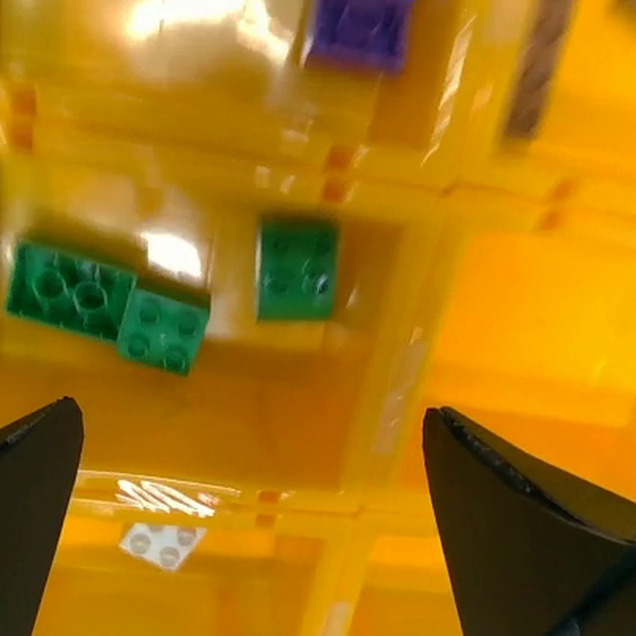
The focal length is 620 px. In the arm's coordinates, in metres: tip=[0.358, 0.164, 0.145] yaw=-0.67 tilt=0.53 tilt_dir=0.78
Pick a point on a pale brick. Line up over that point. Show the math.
Pale brick: at (160, 543)
Where the gripper would land: (244, 282)
Offset right in the image ≈ -0.042 m
Offset up in the image ≈ -0.125 m
Image right, in the arm's axes = (cos(yaw), sin(yaw)) = (cos(-0.67), sin(-0.67)) = (0.784, -0.621)
Image up, in the arm's axes = (-sin(yaw), cos(yaw)) = (0.621, 0.784)
Move = offset right · image right + offset up · image up = -0.042 · (0.784, -0.621) + (-0.125) · (0.621, 0.784) = (-0.111, -0.072) m
New position = tip + move = (0.358, 0.164) + (-0.111, -0.072) = (0.247, 0.092) m
Distance to move = √((-0.111)² + (-0.072)²) = 0.132 m
Lined up already (within 0.02 m)? 0.132 ≥ 0.02, so no
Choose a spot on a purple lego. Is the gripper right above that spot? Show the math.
Purple lego: at (365, 8)
Where the gripper would land: (244, 282)
Offset right in the image ≈ 0.040 m
Offset up in the image ≈ 0.101 m
Image right, in the arm's axes = (cos(yaw), sin(yaw)) = (cos(-0.67), sin(-0.67)) = (0.784, -0.621)
Image up, in the arm's axes = (-sin(yaw), cos(yaw)) = (0.621, 0.784)
Move = offset right · image right + offset up · image up = 0.040 · (0.784, -0.621) + 0.101 · (0.621, 0.784) = (0.094, 0.054) m
New position = tip + move = (0.358, 0.164) + (0.094, 0.054) = (0.452, 0.218) m
Distance to move = √(0.094² + 0.054²) = 0.108 m
Lined up (within 0.02 m)? 0.108 ≥ 0.02, so no
